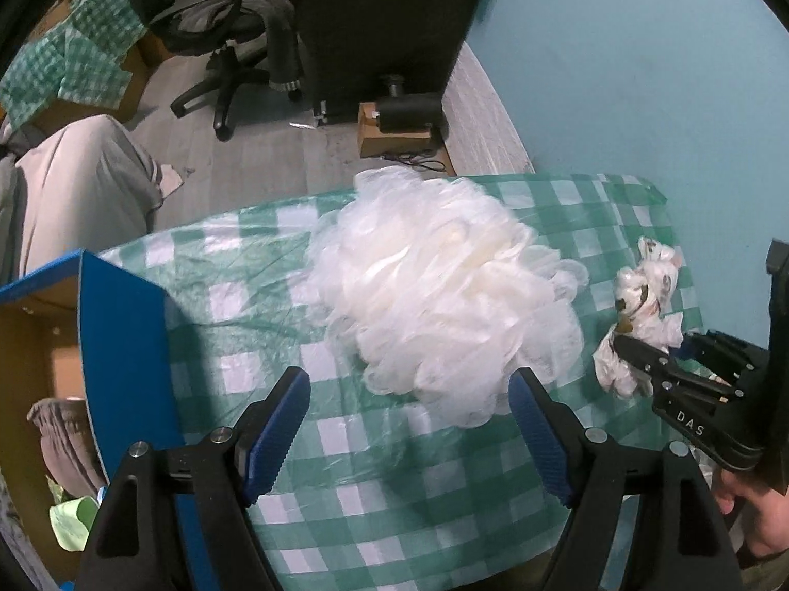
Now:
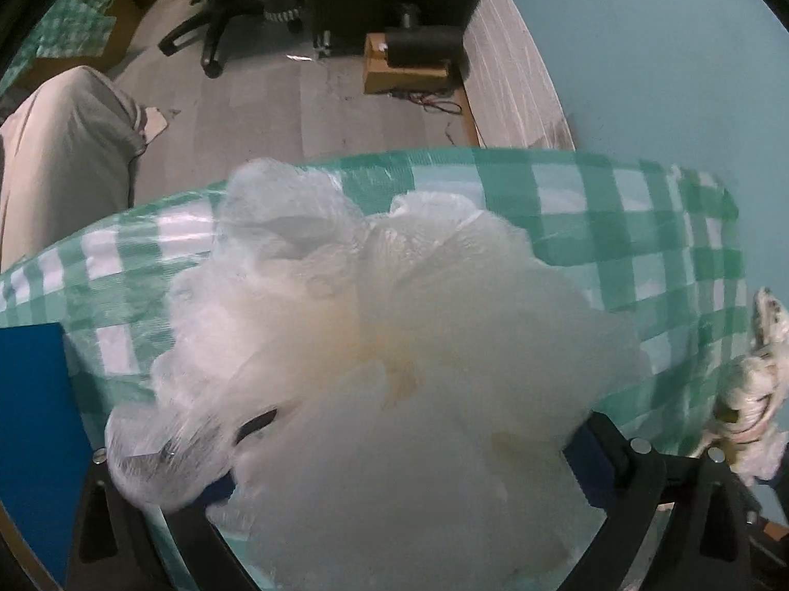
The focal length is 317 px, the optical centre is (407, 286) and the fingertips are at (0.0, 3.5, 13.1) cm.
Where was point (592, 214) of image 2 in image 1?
[539, 208]
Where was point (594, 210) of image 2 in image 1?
[540, 205]
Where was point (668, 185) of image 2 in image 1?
[595, 186]
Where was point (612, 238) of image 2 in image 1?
[555, 221]
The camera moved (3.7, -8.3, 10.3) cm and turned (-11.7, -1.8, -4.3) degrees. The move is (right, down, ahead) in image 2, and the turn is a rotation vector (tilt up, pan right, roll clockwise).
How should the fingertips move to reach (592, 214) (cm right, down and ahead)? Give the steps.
In image 1: (539, 208)
Lens distortion: noticeable, but triangulation still works here
Without the rotation = (539, 208) rotated by (11.7, 1.8, 4.3) degrees = (570, 145)
Disparity in y = 145 - 214 = -69 px
Pixels from centre = 145 - 286 = -141 px
Depth = (focal length * move down - pixels from centre * move ahead) / disparity = (317 * (-8.3) - (-141) * 10.3) / (-69) = (-2631.1 - (-1452.3)) / (-69) = -1178.8 / (-69) = 17.1 cm
Right of the camera ~ 11.6 cm
Down from the camera ~ -4.5 cm
From the fingertips = (right, down, depth) - fingertips = (11.6, -4.5, 17.1) - (0.0, 3.5, 13.1) = (11.6, -8.0, 4.0) cm
If I closed now, would that point be between the fingertips? no
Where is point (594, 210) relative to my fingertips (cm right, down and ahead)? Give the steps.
In image 1: (540, 205)
Lens distortion: noticeable, but triangulation still works here
Without the rotation = (540, 205) rotated by (11.7, 1.8, 4.3) degrees = (571, 141)
Disparity in y = 141 - 210 = -69 px
Pixels from centre = 141 - 286 = -145 px
Depth = (focal length * move down - pixels from centre * move ahead) / disparity = (317 * (-8.3) - (-145) * 10.3) / (-69) = (-2631.1 - (-1493.5)) / (-69) = -1137.6 / (-69) = 16.5 cm
Right of the camera ~ 11.4 cm
Down from the camera ~ -4.6 cm
From the fingertips = (right, down, depth) - fingertips = (11.4, -4.6, 16.5) - (0.0, 3.5, 13.1) = (11.4, -8.1, 3.4) cm
If I closed now, would that point be between the fingertips? no
